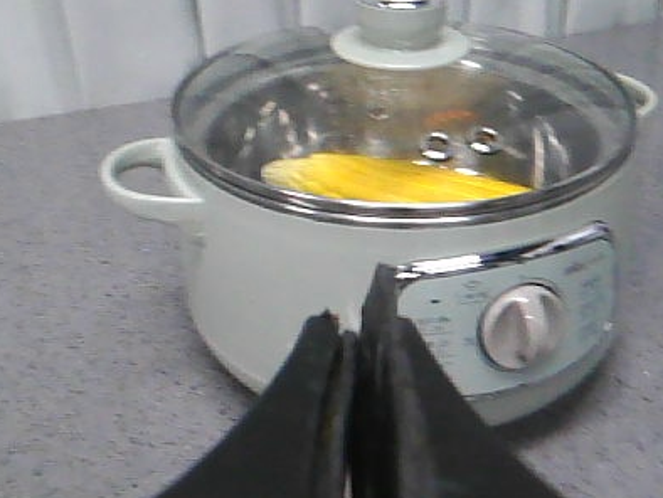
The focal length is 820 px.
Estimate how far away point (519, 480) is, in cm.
7.7
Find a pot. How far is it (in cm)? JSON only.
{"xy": [293, 209], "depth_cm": 33.7}
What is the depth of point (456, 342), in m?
0.344
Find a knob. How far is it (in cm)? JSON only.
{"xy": [522, 325], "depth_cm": 34.3}
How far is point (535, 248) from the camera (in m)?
0.342
